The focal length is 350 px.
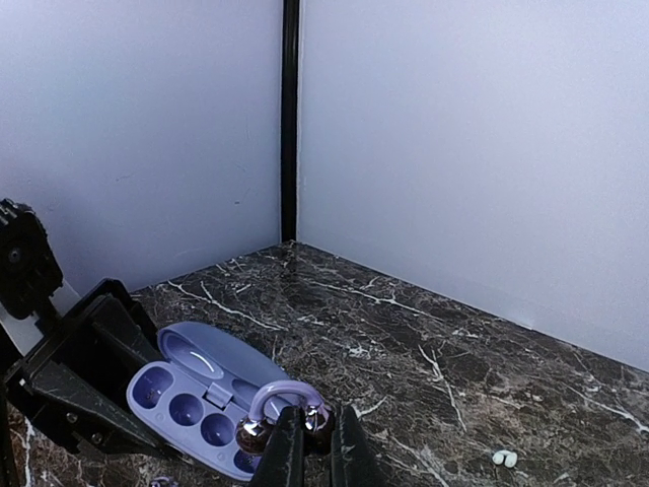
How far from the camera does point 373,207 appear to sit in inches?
29.35

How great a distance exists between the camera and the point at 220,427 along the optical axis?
117mm

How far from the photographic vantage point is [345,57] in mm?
691

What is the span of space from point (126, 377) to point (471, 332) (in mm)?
501

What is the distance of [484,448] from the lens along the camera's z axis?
30.3 cm

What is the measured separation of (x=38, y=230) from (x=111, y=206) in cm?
53.9

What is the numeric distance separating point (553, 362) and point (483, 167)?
0.345m

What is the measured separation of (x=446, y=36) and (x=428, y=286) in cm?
49.4

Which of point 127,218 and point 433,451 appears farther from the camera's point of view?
point 127,218

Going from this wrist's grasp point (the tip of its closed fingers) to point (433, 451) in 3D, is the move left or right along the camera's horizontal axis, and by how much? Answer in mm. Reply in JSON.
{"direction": "right", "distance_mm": 125}

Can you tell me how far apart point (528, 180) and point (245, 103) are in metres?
0.616

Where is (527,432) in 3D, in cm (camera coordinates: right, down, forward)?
(24.9, 22.0, 31.3)

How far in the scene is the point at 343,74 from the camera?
0.709m

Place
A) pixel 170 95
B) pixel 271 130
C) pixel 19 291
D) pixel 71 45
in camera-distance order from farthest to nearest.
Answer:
pixel 271 130 → pixel 170 95 → pixel 71 45 → pixel 19 291

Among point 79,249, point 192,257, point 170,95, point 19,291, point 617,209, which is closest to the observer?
point 19,291

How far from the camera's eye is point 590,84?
0.377m

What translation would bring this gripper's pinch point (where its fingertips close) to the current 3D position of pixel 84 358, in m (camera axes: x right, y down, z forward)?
(-0.126, 0.010, 0.061)

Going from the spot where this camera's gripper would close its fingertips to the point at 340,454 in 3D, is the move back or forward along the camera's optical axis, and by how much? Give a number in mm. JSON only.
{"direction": "back", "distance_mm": 26}

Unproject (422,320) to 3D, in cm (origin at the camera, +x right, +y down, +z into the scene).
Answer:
(18.0, 12.6, 55.4)

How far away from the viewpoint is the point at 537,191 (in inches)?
19.26

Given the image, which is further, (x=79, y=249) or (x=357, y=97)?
(x=357, y=97)

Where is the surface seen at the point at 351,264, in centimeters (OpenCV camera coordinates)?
(8.0, 4.4, 76.3)

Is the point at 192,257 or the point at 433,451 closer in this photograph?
the point at 433,451

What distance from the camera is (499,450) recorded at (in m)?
0.293

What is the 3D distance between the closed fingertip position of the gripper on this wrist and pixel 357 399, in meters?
0.328

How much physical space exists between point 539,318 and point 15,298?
0.688m

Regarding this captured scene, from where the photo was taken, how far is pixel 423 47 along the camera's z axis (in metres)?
0.559
